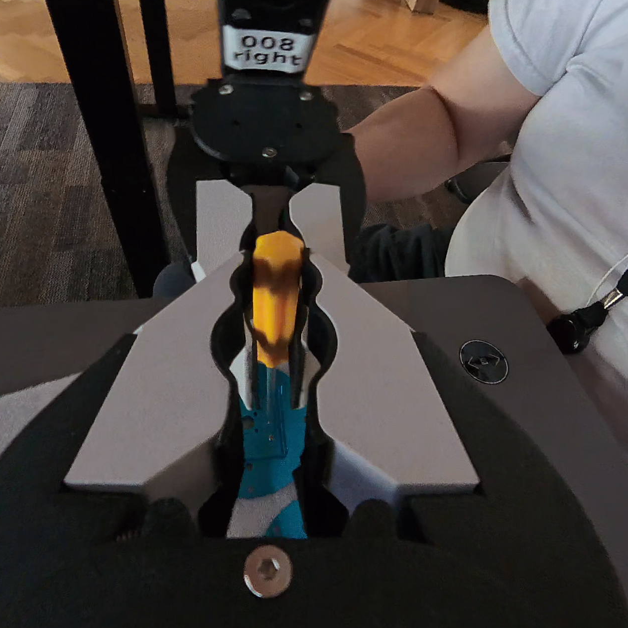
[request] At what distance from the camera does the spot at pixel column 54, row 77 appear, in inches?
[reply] 62.6 in
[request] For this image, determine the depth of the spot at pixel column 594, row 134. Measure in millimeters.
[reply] 301 mm
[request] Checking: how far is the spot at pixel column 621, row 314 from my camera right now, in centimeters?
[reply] 31.1 cm
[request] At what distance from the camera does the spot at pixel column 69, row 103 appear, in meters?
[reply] 1.510 m
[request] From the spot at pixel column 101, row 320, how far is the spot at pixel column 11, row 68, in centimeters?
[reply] 206.8 cm
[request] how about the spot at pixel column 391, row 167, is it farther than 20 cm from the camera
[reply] yes
